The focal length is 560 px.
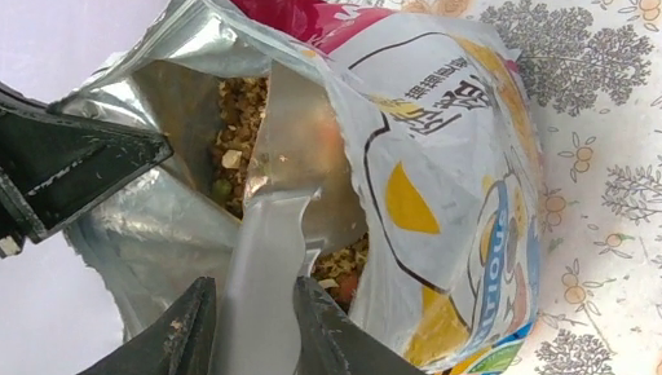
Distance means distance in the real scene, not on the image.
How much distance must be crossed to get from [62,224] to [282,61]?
0.156 m

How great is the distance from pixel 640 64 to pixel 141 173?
308 millimetres

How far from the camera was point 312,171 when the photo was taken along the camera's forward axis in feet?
0.575

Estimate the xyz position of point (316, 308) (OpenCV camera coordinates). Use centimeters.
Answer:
(-0.3, 2.6, 11.8)

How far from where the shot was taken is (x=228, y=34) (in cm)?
22.6

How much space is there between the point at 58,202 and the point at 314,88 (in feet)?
0.535

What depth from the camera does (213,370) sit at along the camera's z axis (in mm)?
126

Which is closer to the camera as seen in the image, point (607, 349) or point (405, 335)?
point (405, 335)

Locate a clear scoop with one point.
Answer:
[282,144]

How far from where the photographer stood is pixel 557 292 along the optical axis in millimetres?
389

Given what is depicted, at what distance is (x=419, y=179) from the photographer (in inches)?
7.18

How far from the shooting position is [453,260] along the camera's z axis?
0.187 m

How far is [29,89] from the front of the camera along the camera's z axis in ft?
2.291

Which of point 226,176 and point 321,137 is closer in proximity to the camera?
point 321,137

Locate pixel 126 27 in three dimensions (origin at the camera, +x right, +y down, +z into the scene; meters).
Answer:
(-0.296, -0.231, 0.790)

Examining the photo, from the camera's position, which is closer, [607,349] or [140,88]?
[140,88]

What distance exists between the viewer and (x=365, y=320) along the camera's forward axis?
0.469 feet

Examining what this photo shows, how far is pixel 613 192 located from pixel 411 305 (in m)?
0.259
